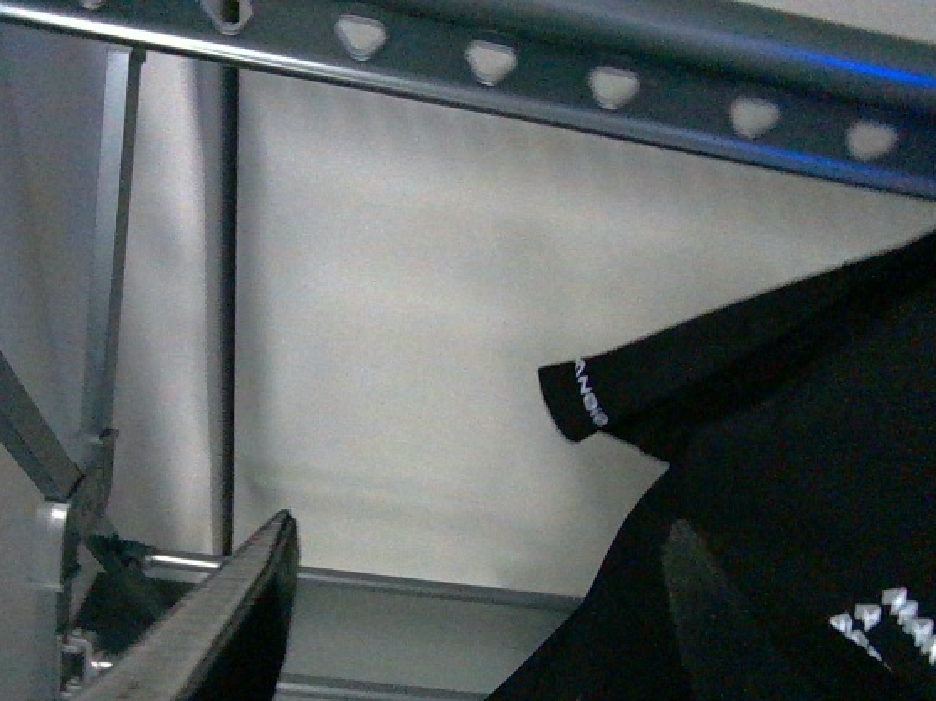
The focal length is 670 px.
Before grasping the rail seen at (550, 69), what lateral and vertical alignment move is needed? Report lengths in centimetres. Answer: Right by 4.4 cm, up by 5.3 cm.
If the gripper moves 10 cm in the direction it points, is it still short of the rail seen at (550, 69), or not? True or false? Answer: True.
